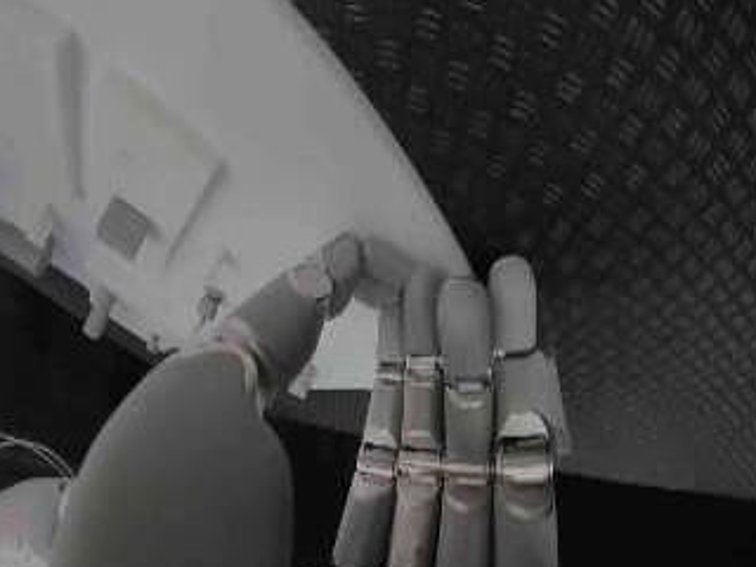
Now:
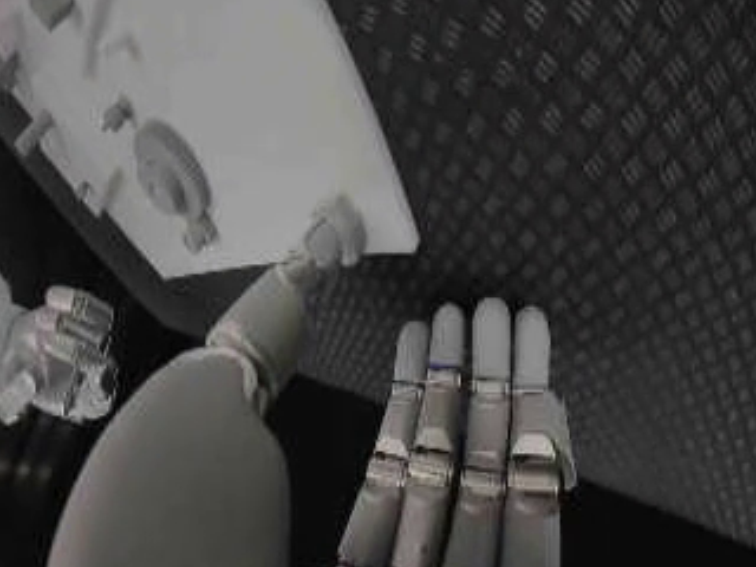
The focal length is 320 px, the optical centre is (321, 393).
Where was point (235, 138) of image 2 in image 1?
[354, 327]
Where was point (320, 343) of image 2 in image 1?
hidden
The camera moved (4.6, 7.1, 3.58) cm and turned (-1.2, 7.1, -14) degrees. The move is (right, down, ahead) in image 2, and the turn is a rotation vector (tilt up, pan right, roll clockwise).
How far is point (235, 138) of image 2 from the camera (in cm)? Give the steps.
Match in image 1: (354, 327)
Lens distortion: too large to triangulate
Depth by eye ≈ 13.5 cm
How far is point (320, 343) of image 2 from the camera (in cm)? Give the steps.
Match in image 1: hidden, so can't triangulate
Depth by eye ≈ 26.7 cm
